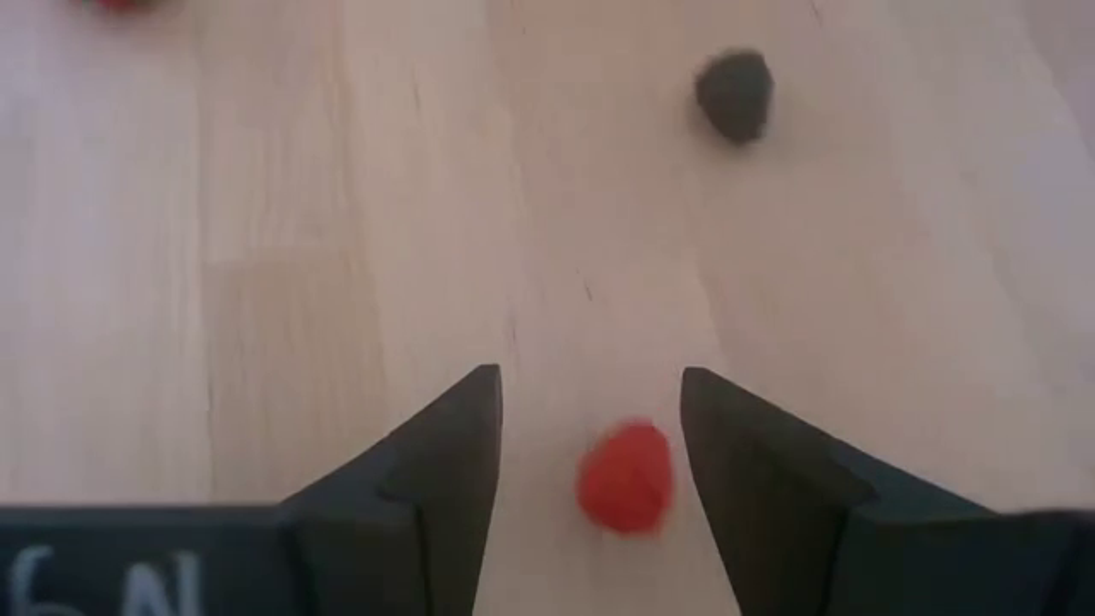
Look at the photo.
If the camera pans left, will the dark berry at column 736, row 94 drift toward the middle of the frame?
no
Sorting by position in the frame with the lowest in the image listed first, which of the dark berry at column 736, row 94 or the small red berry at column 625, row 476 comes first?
the small red berry
